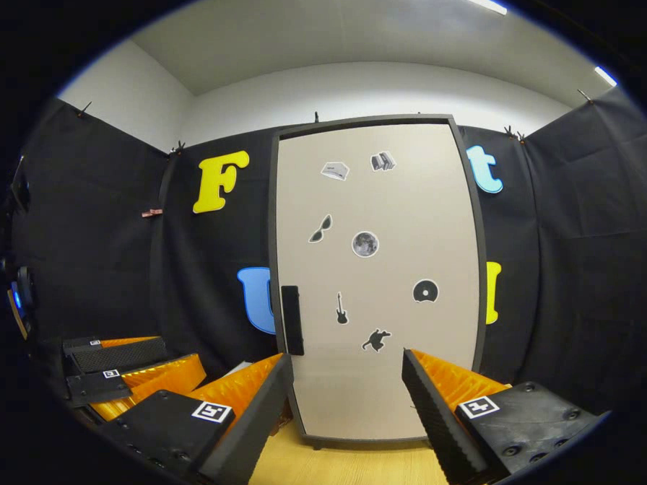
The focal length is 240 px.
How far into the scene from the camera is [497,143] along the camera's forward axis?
806mm

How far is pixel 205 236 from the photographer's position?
938mm

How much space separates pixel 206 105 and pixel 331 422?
213.9 centimetres

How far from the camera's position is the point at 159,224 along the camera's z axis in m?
0.968

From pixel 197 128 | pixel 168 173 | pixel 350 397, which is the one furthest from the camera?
pixel 197 128

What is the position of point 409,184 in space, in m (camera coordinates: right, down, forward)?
(0.151, -0.119, 0.383)

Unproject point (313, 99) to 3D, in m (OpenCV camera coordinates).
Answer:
(-0.090, -1.064, 1.257)

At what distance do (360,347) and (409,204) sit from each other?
0.296 metres

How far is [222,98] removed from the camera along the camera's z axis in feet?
4.445

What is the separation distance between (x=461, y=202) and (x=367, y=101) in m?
1.238

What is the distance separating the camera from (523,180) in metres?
0.690

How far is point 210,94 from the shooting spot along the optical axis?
4.482 ft

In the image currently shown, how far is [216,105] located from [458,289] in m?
1.941

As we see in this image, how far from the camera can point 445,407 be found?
0.062 metres

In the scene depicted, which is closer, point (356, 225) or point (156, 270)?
point (356, 225)

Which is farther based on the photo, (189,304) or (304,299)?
(189,304)

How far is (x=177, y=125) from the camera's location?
1.264 metres

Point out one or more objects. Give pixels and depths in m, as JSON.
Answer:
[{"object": "door", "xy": [376, 273], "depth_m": 0.375}]
